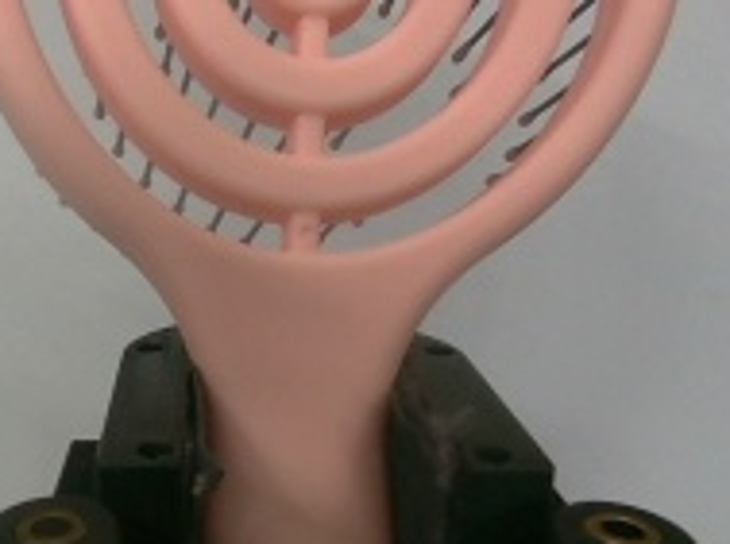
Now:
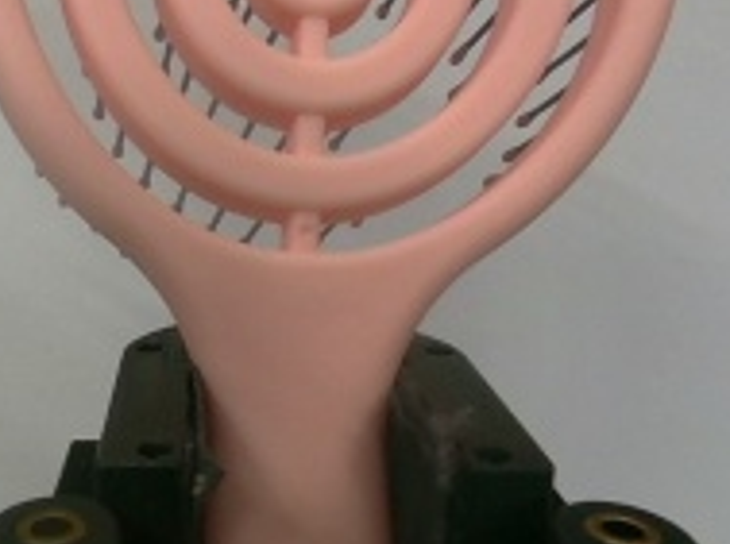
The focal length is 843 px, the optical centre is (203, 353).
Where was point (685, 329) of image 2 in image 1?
[571, 203]
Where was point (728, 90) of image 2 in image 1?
out of view
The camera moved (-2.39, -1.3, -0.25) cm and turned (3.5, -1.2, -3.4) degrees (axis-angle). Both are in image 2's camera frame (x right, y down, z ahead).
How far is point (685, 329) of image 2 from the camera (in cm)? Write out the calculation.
In image 1: (571, 203)
Lens distortion: small
Without the rotation = (571, 203) rotated by (-3.5, 1.2, 3.4) degrees = (596, 277)
Parallax in x = 596 - 685 = -89 px
Pixels from centre = 596 - 203 = 393 px
Depth = (focal length * move right - pixels from centre * move ahead) / parallax = (843 * (-2.39) - 393 * (-0.25)) / (-89) = (-2014.77 - (-98.25)) / (-89) = -1916.52 / (-89) = 21.5 cm
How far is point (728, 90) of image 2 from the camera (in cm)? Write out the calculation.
In image 1: out of view, so can't triangulate
Depth by eye ≈ 26.0 cm
